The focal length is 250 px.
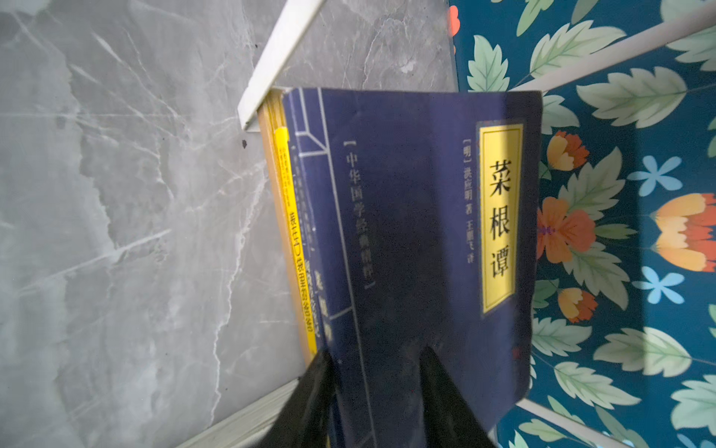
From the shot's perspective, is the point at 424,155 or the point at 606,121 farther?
the point at 606,121

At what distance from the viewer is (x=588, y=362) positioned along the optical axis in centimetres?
28.3

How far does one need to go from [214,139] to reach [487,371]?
0.20m

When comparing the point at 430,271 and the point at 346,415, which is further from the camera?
the point at 430,271

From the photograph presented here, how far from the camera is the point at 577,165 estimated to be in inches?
10.18

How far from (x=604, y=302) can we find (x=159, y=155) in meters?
0.39

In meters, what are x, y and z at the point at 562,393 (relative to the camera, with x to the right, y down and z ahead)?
(0.230, 0.205, 0.309)

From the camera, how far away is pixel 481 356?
0.14 metres

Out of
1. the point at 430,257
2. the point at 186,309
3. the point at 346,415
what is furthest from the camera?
the point at 186,309

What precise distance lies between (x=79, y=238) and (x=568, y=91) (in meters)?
0.38

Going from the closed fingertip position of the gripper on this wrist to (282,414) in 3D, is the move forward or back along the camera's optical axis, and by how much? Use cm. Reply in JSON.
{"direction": "back", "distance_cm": 3.0}

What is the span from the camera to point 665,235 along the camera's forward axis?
223 mm

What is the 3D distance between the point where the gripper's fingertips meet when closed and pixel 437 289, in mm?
40

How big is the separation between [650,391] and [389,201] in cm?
35.2

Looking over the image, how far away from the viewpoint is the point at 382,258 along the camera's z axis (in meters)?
0.09

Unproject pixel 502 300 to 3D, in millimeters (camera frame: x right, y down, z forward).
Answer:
(72, 44, 142)

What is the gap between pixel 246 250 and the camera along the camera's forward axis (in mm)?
152

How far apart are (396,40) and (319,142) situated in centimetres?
21.1

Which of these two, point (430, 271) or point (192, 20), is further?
point (192, 20)

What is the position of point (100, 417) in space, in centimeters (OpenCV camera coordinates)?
(-12.3, 8.5, 11.3)

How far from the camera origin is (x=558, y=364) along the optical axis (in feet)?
1.01

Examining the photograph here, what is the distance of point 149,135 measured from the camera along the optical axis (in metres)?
0.12

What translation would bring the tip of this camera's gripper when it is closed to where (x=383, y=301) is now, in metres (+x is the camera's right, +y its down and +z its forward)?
(0.005, -0.020, 0.002)

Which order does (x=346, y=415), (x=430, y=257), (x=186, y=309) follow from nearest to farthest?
(x=346, y=415) < (x=430, y=257) < (x=186, y=309)

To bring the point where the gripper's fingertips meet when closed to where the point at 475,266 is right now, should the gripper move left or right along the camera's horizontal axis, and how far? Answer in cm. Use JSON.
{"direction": "right", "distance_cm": 5.2}

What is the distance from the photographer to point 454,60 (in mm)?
308

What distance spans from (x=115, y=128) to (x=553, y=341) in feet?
1.40
